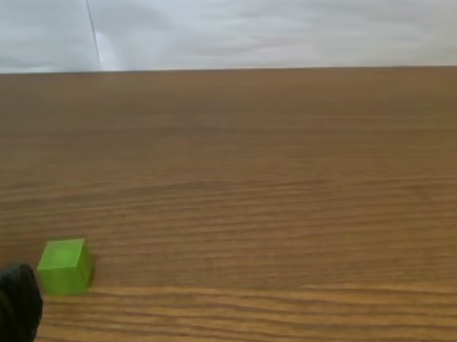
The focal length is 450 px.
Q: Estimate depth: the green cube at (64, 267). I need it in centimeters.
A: 29.4 cm
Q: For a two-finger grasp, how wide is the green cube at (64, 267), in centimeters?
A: 3.6 cm
